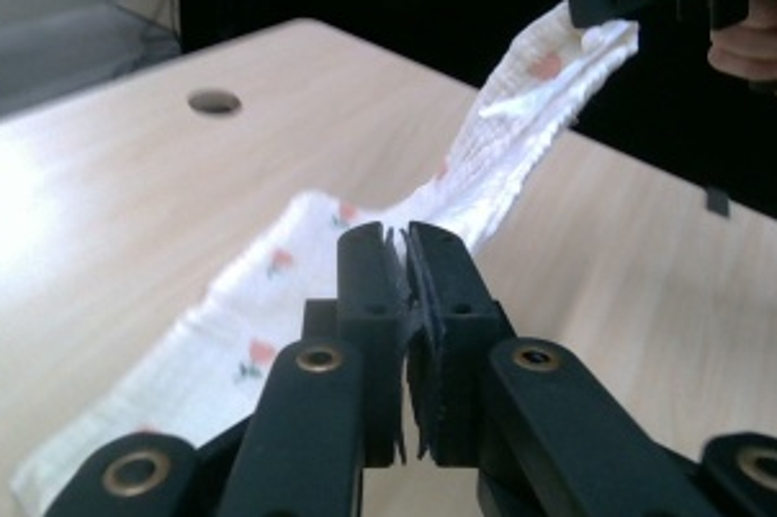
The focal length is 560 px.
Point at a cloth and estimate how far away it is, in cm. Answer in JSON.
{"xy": [183, 394], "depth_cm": 29.3}
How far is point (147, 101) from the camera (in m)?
0.504
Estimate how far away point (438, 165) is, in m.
0.503
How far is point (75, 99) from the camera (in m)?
0.486
